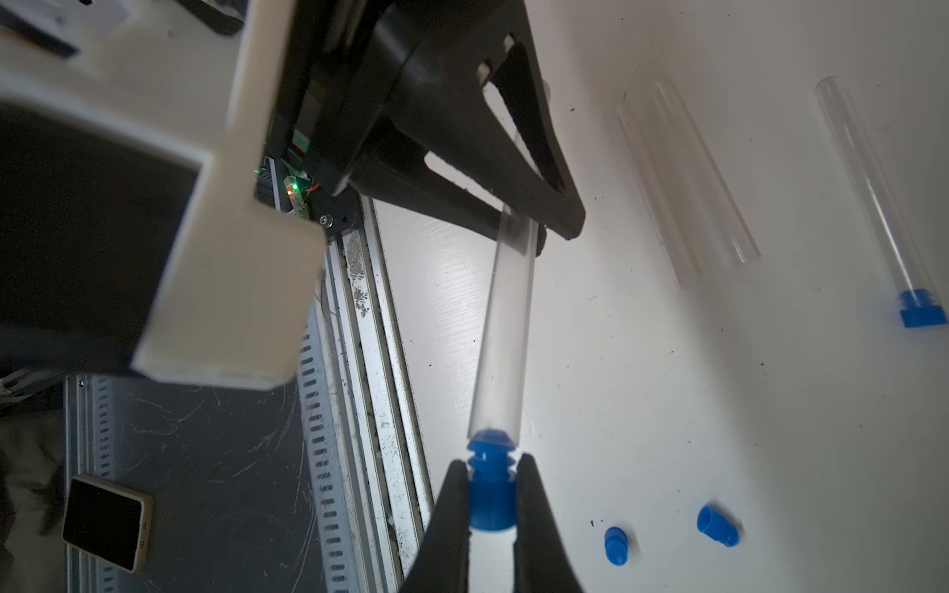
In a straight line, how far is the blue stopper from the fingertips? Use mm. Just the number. 12
